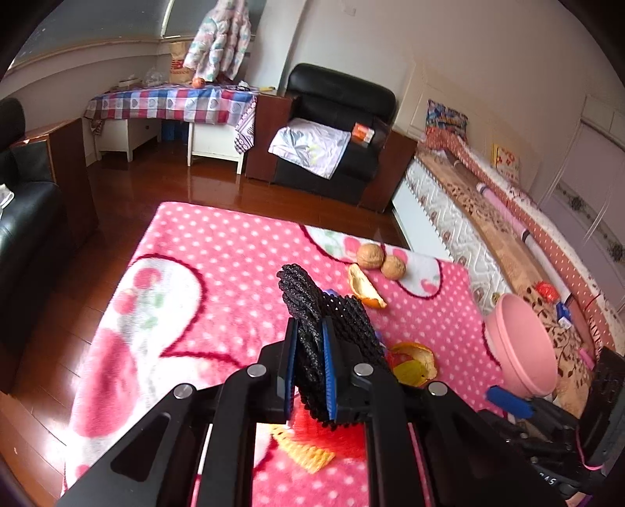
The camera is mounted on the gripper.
* **distance from camera to point <373, 96>:** 139 centimeters
* **depth at point <134, 401>:** 13 centimeters
* **estimated depth of point <404, 367>:** 21 centimeters
* **spatial distance point <245, 65> to point <373, 96>:** 100 centimeters
* **distance camera to point <458, 126>:** 138 centimeters
* **point <245, 65> z distance from camera:** 130 centimeters
* **camera proximity point <480, 191> vs point <202, 226>:** point <202, 226>
